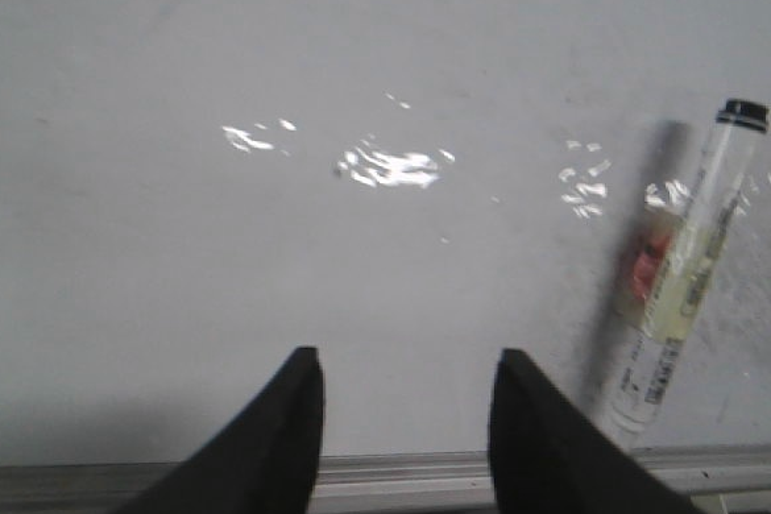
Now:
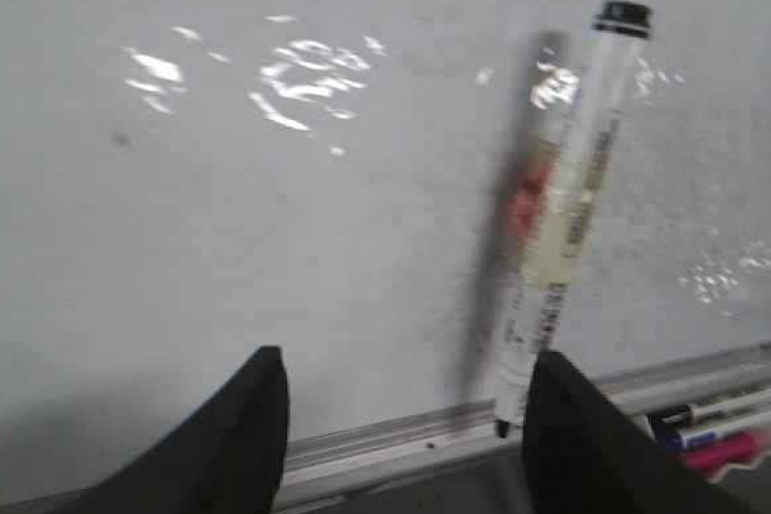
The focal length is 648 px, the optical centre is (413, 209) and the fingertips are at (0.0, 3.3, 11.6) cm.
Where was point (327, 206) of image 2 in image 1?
[478, 246]
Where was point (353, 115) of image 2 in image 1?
[508, 173]
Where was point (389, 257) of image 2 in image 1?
[523, 299]
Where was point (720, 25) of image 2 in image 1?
out of view
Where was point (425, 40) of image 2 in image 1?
[571, 119]
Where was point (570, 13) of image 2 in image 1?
[692, 108]
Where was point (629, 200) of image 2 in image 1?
[736, 279]
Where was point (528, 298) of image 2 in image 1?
[646, 351]
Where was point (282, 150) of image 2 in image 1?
[450, 196]
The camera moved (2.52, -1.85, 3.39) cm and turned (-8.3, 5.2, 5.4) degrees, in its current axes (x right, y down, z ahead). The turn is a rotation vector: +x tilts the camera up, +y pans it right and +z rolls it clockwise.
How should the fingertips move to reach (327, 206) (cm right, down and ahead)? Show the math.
In image 1: (478, 246)
Lens distortion: small
With the camera's turn undone = (478, 246) rotated by (8.3, -5.2, -5.4) degrees = (418, 149)
Disparity in x = 418 - 327 = 91 px
Pixels from centre = 418 - 413 = 5 px
Depth = (focal length · move right - pixels from centre · move ahead) / disparity = (648 · 2.52 - 5 · 3.39) / 91 = (1632.96 - 16.95) / 91 = 1616.01 / 91 = 17.8 cm
Right of the camera = (x - centre x) · depth / focal length = (327 - 413) · 17.8 / 648 = -2.4 cm
Down from the camera = (y - centre y) · depth / focal length = (206 - 209) · 17.8 / 648 = -0.1 cm
Offset = (right, down, depth) - fingertips = (-2.4, -0.1, 17.8) - (0.0, 3.3, 11.6) = (-2.4, -3.4, 6.2) cm
Between the fingers? no
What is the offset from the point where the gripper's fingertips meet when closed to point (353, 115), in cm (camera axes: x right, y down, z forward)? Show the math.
In image 1: (508, 173)
Lens distortion: small
With the camera's turn undone = (508, 173) rotated by (8.3, -5.2, -5.4) degrees = (442, 72)
Disparity in x = 442 - 353 = 89 px
Pixels from centre = 442 - 413 = 29 px
Depth = (focal length · move right - pixels from centre · move ahead) / disparity = (648 · 2.52 - 29 · 3.39) / 89 = (1632.96 - 98.31) / 89 = 1534.65 / 89 = 17.2 cm
Right of the camera = (x - centre x) · depth / focal length = (353 - 413) · 17.2 / 648 = -1.6 cm
Down from the camera = (y - centre y) · depth / focal length = (115 - 209) · 17.2 / 648 = -2.5 cm
Offset = (right, down, depth) - fingertips = (-1.6, -2.5, 17.2) - (0.0, 3.3, 11.6) = (-1.6, -5.8, 5.6) cm
Between the fingers? no
